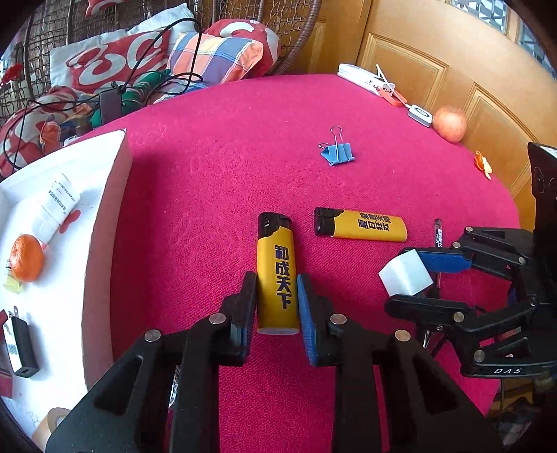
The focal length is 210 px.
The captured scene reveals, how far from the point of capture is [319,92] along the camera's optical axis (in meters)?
0.337

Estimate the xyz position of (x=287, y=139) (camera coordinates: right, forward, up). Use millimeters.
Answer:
(12, 225, 99)

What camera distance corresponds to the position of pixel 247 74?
336 mm

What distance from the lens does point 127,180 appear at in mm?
166

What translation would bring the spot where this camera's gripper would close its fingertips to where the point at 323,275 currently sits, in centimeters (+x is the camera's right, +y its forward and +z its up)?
(3.2, 0.7, 0.4)

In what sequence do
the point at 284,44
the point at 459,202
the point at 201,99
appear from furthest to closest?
the point at 284,44, the point at 201,99, the point at 459,202

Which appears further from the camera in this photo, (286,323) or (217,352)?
(286,323)

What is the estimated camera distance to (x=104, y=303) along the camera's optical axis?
0.308 ft

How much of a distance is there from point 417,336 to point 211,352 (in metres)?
0.134

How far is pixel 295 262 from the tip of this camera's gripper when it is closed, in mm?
21

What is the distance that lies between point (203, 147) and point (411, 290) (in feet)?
0.722

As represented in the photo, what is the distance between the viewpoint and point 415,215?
181 mm

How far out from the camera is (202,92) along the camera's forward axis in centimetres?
29.5

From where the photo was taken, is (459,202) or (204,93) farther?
(204,93)

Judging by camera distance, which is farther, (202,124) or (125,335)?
(202,124)

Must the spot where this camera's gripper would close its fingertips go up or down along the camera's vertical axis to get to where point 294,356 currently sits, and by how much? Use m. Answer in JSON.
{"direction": "down", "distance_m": 0.038}

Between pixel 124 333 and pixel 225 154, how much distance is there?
0.177 meters

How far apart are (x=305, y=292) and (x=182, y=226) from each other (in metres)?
0.100

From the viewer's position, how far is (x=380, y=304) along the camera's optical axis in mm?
128

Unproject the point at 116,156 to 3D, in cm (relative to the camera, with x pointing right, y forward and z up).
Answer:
(-12.7, 12.9, 5.7)

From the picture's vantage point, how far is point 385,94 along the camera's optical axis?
37.9cm

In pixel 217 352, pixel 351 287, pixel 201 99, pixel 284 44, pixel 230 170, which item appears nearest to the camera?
pixel 217 352

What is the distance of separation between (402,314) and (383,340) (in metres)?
0.053

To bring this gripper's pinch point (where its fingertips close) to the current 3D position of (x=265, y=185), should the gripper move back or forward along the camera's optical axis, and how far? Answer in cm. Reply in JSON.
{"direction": "forward", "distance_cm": 4.8}

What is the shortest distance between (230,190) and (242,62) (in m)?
0.320

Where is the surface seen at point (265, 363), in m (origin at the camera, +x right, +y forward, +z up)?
(-0.006, 0.102, -0.075)

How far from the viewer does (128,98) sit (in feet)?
0.953
